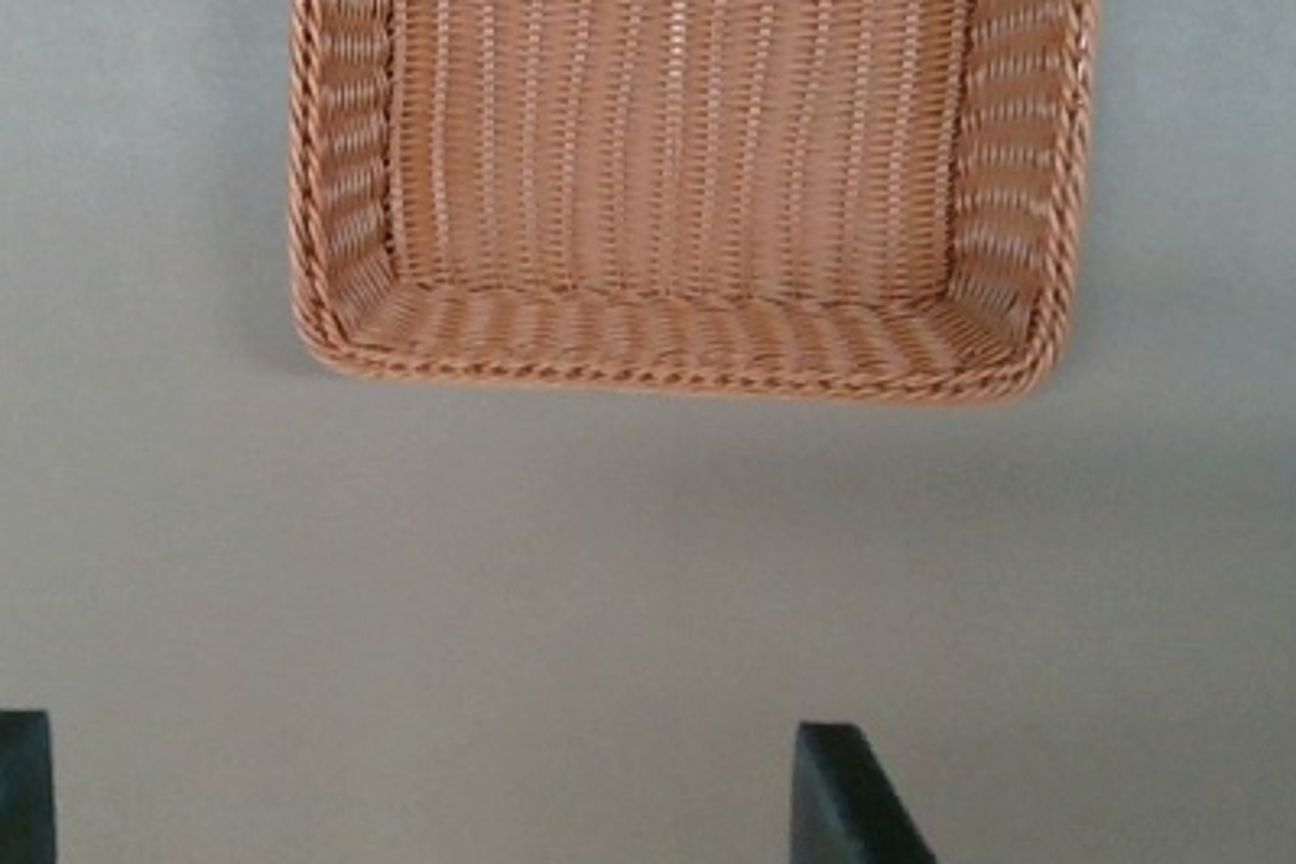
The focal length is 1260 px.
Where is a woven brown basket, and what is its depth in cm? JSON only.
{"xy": [677, 105], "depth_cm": 60.3}
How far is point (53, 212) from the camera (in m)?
0.62
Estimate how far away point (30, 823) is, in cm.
14.6
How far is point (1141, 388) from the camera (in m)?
0.62
